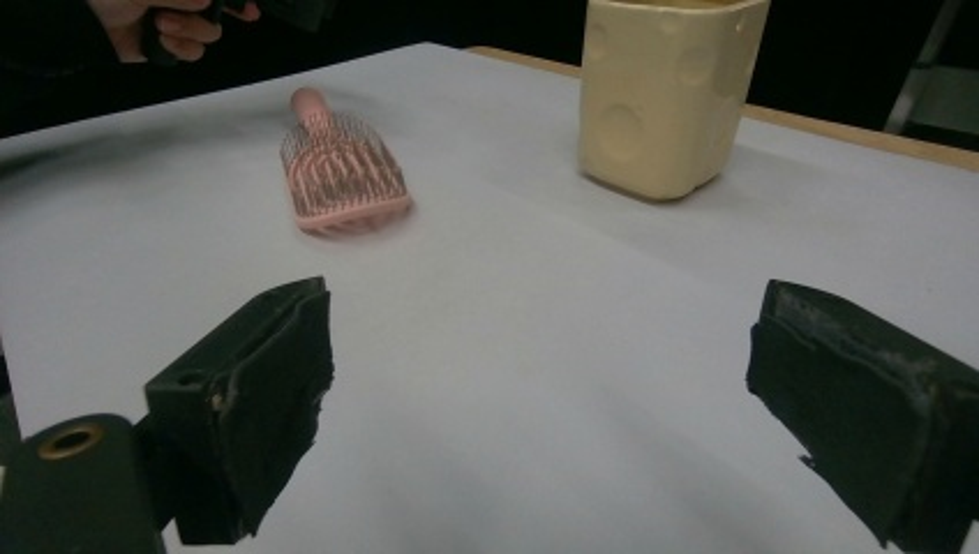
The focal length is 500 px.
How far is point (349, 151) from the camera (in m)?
0.33
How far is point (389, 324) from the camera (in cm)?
23.3
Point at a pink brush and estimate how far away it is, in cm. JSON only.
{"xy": [347, 190], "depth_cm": 30.7}
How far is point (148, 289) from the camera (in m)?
0.26
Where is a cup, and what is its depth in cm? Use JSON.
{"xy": [670, 49], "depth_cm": 25.6}
